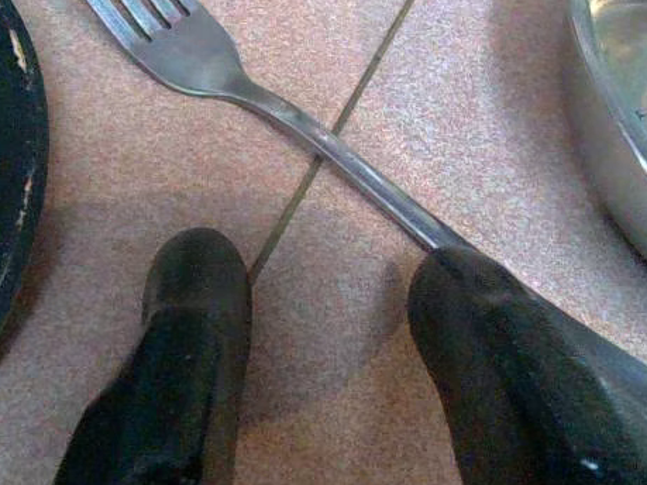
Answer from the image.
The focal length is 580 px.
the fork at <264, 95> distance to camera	4.9in
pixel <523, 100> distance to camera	5.8in
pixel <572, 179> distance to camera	5.5in
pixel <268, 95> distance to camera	4.9in
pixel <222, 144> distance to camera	4.7in
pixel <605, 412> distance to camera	2.4in
